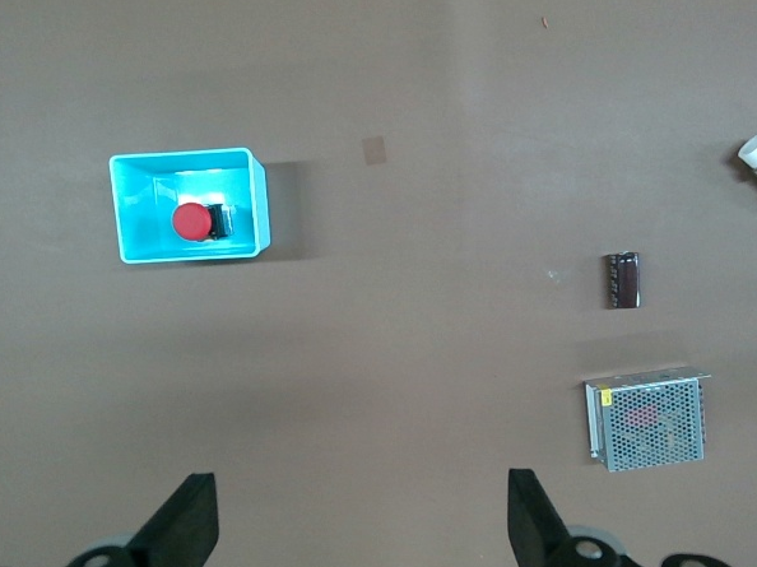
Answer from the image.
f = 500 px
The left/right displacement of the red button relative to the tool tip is 19.7 centimetres left.
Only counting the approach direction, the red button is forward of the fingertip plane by 33.9 centimetres.
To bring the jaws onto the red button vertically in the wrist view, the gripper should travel 10.9 centimetres up.
